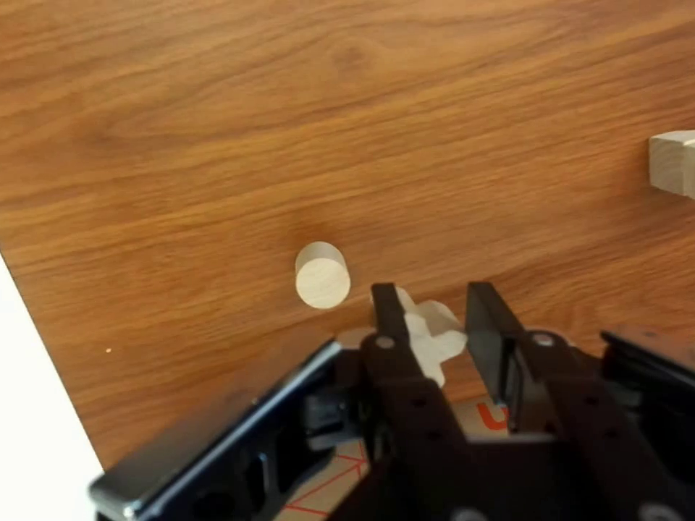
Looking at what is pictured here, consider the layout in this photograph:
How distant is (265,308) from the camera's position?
307mm

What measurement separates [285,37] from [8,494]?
4.026 ft

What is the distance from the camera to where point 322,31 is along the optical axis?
264mm

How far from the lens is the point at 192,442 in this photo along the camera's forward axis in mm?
92

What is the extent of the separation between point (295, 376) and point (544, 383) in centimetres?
5.1

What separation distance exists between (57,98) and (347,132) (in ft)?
0.473

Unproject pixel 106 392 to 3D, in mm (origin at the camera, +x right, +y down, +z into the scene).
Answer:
(-142, 78, 314)

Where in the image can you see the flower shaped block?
[428,340]

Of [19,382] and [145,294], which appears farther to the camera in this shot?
[19,382]

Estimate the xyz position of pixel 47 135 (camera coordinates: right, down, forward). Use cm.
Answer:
(-15.0, -6.2, 26.7)

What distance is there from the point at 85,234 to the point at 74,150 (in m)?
0.044

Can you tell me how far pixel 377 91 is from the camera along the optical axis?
275 mm

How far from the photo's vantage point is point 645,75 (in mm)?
285

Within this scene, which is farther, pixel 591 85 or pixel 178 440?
pixel 591 85

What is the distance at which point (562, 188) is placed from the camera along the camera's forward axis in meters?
0.300

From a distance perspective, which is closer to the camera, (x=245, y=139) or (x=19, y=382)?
(x=245, y=139)

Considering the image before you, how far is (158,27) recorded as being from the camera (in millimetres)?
257

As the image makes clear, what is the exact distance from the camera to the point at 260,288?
303 mm
